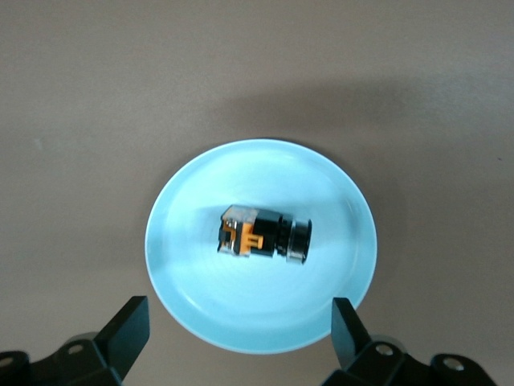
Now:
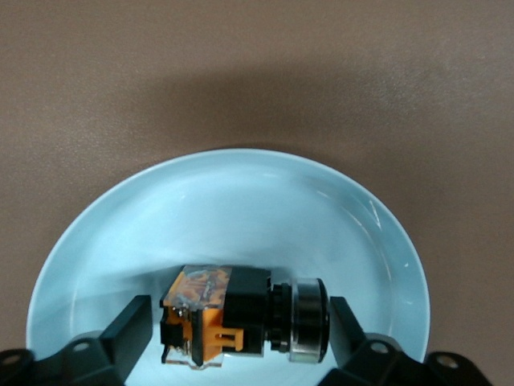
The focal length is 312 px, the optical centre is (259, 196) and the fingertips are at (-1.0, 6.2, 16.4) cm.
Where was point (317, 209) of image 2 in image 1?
[314, 180]
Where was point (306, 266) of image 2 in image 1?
[304, 214]
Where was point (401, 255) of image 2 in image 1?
[362, 214]
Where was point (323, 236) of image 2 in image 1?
[316, 196]
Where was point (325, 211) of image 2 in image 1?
[319, 181]
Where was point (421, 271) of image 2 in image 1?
[373, 224]
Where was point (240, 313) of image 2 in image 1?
[262, 229]
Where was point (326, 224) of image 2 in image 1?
[319, 190]
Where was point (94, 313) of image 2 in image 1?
[180, 226]
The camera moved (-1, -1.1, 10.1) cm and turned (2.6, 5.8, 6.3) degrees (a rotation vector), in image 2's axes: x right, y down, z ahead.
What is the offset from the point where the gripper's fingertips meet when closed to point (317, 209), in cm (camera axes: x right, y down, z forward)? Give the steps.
In image 1: (314, 180)
Lens distortion: small
Without the rotation = (314, 180) rotated by (-2.6, -5.8, -6.3) degrees = (281, 190)
Disparity in x = 281 - 317 = -36 px
Pixels from centre = 281 - 259 = 22 px
Depth = (focal length × move right - pixels from centre × move ahead) / disparity = (312 × (-1) - 22 × 10.1) / (-36) = (-312 - 222.2) / (-36) = -534.2 / (-36) = 14.8 cm
Right of the camera = (x - centre x) × depth / focal length = (317 - 259) × 14.8 / 312 = 2.8 cm
Down from the camera = (y - centre y) × depth / focal length = (209 - 196) × 14.8 / 312 = 0.6 cm
From the fingertips = (right, down, depth) - fingertips = (2.8, 0.6, 14.8) - (-1.0, 6.2, 16.4) = (3.8, -5.6, -1.6) cm
Between the fingers? no
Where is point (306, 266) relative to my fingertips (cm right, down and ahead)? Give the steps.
In image 1: (304, 214)
Lens distortion: small
Without the rotation = (304, 214) rotated by (-2.6, -5.8, -6.3) degrees = (275, 225)
Disparity in y = 225 - 266 = -41 px
Pixels from centre = 225 - 196 = 29 px
Depth = (focal length × move down - pixels from centre × move ahead) / disparity = (312 × (-1.1) - 29 × 10.1) / (-41) = (-343.2 - 292.9) / (-41) = -636.1 / (-41) = 15.5 cm
Right of the camera = (x - centre x) × depth / focal length = (306 - 259) × 15.5 / 312 = 2.3 cm
Down from the camera = (y - centre y) × depth / focal length = (266 - 196) × 15.5 / 312 = 3.5 cm
From the fingertips = (right, down, depth) - fingertips = (2.3, 3.5, 15.5) - (-1.0, 6.2, 16.4) = (3.3, -2.7, -0.9) cm
Between the fingers? no
